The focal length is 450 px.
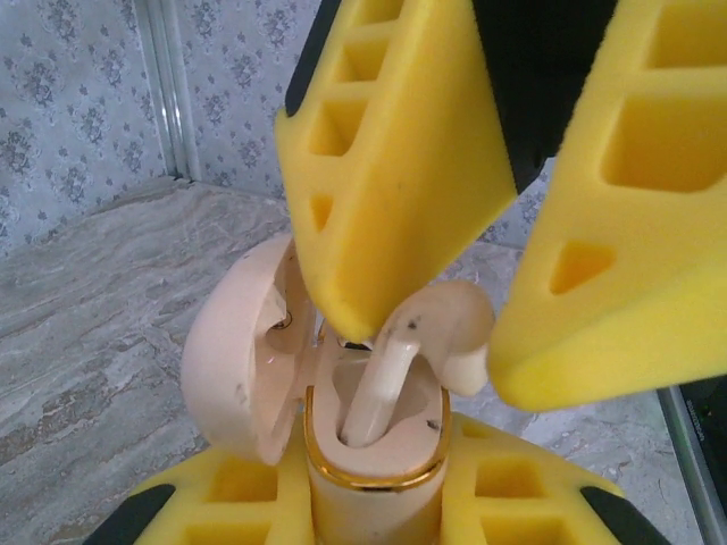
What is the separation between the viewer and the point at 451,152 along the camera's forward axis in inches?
3.12

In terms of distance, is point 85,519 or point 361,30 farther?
point 85,519

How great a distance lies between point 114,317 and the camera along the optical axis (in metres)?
0.444

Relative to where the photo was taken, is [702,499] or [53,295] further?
[53,295]

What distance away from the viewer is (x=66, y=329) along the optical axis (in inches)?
16.77

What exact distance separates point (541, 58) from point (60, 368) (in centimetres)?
44.2

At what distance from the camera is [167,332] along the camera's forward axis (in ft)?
1.421

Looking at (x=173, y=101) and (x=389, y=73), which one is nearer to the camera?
(x=389, y=73)

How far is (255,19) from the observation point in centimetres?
62.9

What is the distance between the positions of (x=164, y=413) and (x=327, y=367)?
339 mm

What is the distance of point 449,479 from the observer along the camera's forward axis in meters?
0.063

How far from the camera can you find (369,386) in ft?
0.212

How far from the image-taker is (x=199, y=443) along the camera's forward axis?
339 mm

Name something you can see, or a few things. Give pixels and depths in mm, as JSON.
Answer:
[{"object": "earbud", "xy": [392, 369], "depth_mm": 64}, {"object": "charging case", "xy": [375, 460], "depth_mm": 59}]

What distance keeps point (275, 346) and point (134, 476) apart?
318mm

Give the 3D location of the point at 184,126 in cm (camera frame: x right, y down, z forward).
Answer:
(-31.0, -24.7, 74.5)

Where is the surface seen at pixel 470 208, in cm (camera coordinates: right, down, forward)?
(2.1, -1.3, 9.1)
